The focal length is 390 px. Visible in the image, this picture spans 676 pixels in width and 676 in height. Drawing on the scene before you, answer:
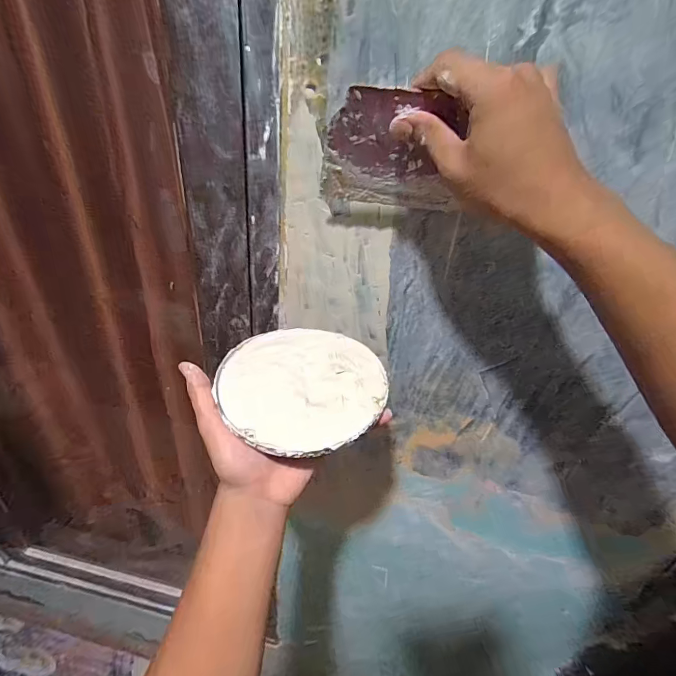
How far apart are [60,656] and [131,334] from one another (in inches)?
43.13

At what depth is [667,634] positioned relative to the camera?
580mm

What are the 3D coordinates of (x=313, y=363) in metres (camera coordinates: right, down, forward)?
(-0.024, 0.025, 0.375)

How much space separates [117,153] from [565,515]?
2.961 feet

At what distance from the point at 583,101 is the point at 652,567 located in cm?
62.7

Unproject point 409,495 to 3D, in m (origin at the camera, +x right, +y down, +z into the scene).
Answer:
(0.107, 0.237, 0.592)

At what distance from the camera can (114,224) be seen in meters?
0.727

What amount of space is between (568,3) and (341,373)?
0.324m

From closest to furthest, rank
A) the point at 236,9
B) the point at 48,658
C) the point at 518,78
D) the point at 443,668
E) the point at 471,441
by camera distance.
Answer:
the point at 518,78, the point at 236,9, the point at 471,441, the point at 443,668, the point at 48,658

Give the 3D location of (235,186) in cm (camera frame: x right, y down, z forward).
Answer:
(-10.6, -15.7, 40.7)

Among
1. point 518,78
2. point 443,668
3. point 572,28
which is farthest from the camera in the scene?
point 443,668

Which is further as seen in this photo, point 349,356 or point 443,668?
point 443,668

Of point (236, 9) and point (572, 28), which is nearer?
point (572, 28)

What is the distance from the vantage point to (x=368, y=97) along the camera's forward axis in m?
0.271

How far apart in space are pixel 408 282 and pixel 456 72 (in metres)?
0.206

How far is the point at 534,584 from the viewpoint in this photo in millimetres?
651

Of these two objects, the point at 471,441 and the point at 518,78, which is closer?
the point at 518,78

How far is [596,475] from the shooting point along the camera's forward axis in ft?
1.635

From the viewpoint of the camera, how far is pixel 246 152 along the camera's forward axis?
15.22 inches

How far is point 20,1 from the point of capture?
52.7 centimetres

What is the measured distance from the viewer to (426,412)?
502 millimetres

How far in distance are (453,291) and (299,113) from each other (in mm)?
224

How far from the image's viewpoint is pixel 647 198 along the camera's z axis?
328 mm
